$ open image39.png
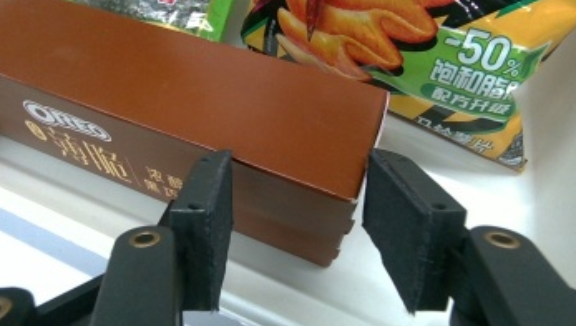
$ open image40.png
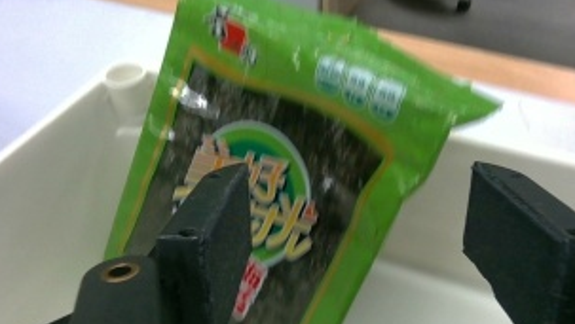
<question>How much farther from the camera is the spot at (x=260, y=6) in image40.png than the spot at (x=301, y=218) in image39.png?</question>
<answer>0.045 m</answer>
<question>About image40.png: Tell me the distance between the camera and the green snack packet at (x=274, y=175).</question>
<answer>0.143 m</answer>
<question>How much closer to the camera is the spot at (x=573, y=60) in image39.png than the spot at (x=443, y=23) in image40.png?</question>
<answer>1.400 m</answer>
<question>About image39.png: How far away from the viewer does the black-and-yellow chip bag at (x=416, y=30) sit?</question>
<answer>0.140 m</answer>
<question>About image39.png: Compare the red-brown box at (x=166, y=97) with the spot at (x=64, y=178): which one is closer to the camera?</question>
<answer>the red-brown box at (x=166, y=97)</answer>
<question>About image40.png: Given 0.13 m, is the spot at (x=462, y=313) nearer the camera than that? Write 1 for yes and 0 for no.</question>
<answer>0</answer>
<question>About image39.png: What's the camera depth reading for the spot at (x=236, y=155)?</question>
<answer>0.097 m</answer>
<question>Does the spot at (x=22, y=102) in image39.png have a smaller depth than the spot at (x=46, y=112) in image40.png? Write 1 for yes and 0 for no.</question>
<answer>1</answer>
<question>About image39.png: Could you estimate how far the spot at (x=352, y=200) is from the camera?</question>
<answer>0.092 m</answer>
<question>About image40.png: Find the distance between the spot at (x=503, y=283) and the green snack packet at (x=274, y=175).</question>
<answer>0.082 m</answer>
